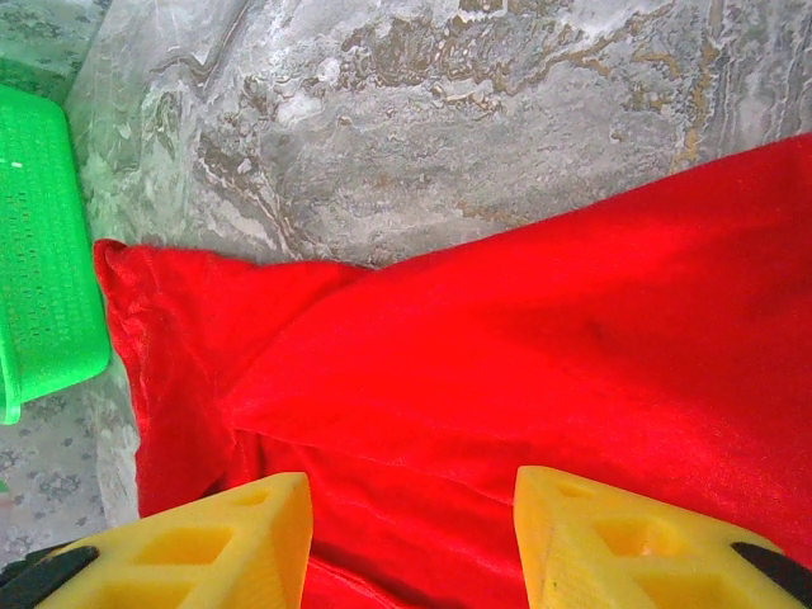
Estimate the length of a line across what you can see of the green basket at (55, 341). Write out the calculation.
Actual size ≈ 30.6 cm
Edges: (55, 104), (55, 390)
Size in pixels = 390 - 104 = 286 px
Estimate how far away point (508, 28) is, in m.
0.171
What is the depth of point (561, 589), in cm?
6.9
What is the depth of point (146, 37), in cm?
37.7
